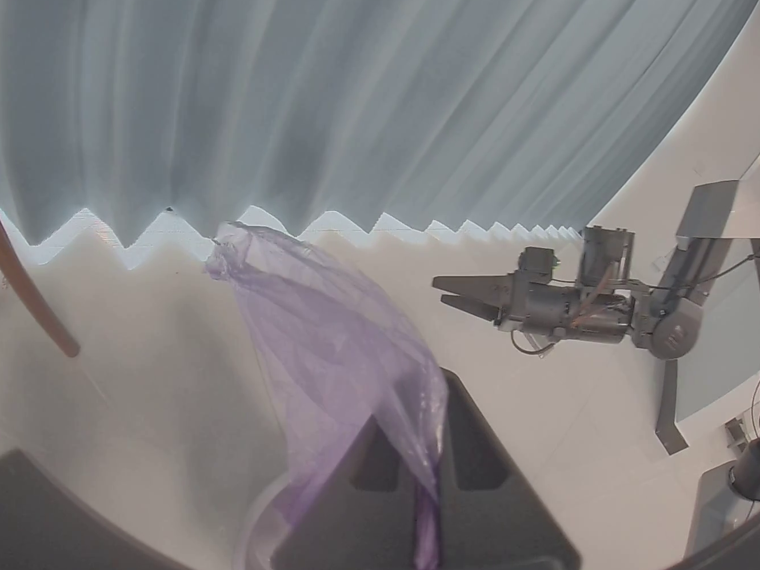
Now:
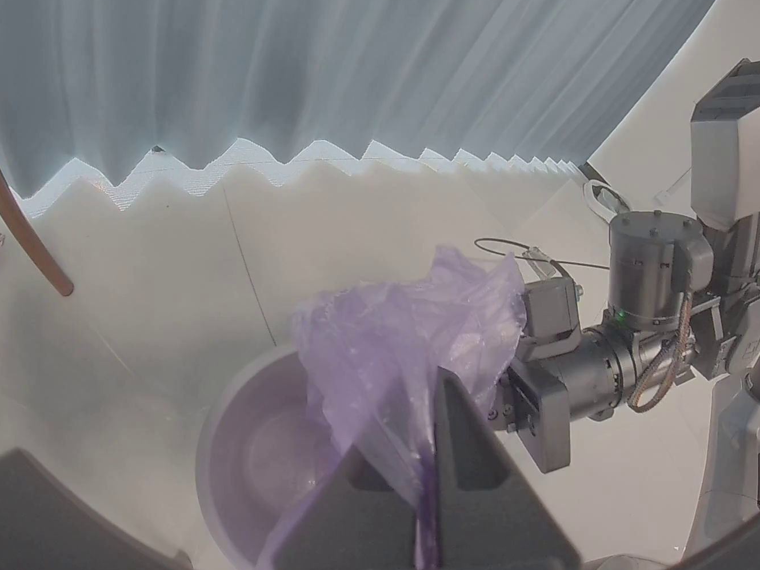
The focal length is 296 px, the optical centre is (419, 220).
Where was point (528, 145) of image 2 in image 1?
[531, 214]
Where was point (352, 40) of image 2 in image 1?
[372, 124]
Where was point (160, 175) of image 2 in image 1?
[170, 237]
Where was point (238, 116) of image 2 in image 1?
[253, 187]
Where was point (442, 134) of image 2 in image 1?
[451, 206]
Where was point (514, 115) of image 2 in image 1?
[519, 188]
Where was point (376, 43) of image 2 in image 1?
[394, 126]
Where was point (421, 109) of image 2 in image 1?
[432, 186]
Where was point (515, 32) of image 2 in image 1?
[526, 113]
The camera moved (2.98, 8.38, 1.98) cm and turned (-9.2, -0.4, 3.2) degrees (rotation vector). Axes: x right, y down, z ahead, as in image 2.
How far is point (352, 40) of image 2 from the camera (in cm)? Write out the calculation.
Same point in image 1: (372, 124)
Lens distortion: too large to triangulate
Depth ≈ 57.0 cm
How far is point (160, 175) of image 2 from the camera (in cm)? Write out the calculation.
Same point in image 1: (170, 237)
Lens distortion: too large to triangulate
Depth ≈ 55.0 cm
